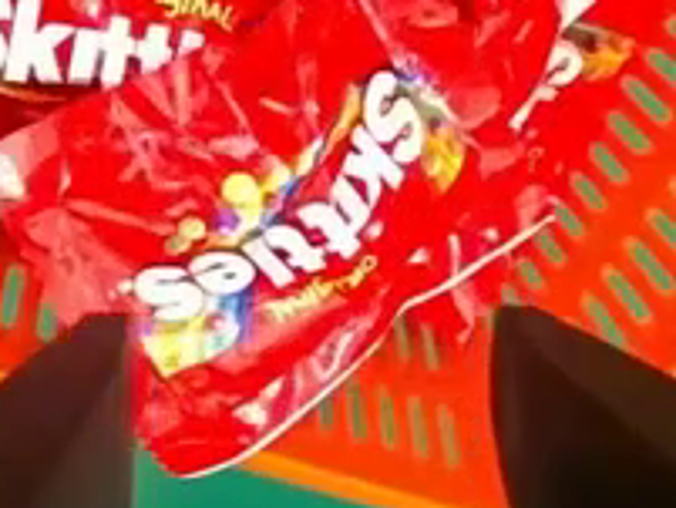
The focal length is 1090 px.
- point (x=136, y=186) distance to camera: 162mm
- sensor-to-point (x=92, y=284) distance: 166mm
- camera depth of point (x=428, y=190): 184mm
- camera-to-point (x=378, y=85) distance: 171mm
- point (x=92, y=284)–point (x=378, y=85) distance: 54mm
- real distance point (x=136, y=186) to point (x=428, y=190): 50mm
